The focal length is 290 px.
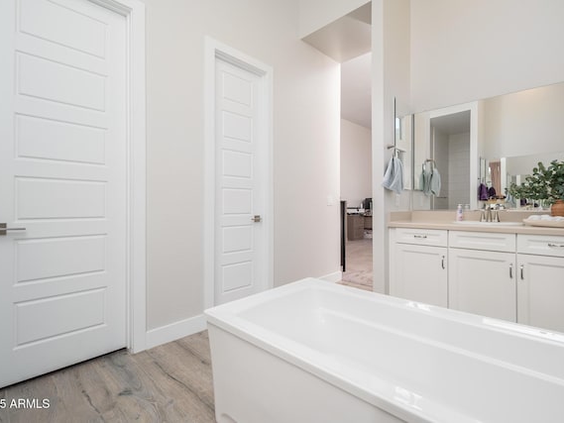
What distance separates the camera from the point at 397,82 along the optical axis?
8.63 ft

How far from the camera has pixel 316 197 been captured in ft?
11.1

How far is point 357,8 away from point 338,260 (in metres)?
2.74

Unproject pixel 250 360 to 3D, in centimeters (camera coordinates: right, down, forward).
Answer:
(-11, 53, 102)

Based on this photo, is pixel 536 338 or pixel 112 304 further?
pixel 112 304

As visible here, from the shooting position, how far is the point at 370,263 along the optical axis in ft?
15.2

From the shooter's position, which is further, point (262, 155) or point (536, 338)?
point (262, 155)

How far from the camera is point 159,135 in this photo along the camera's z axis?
208 cm

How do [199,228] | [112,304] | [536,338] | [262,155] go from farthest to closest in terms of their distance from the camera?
1. [262,155]
2. [199,228]
3. [112,304]
4. [536,338]

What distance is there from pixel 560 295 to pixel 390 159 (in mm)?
1492

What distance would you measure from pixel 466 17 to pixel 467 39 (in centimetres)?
19

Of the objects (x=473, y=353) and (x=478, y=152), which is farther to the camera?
(x=478, y=152)

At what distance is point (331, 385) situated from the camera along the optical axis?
2.50ft

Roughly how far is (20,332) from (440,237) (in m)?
2.68

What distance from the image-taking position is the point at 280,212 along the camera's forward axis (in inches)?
115

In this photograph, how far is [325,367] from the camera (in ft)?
2.58

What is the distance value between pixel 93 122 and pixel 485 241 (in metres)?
2.66

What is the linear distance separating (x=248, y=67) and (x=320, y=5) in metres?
1.06

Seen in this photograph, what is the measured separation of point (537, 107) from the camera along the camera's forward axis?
81.1 inches

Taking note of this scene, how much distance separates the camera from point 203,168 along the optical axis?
2.32 metres

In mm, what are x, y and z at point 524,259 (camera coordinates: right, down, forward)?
(1499, 294, 1698)

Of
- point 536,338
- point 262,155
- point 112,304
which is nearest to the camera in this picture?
point 536,338

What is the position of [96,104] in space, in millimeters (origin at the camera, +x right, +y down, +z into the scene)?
(-1171, -679, 1878)
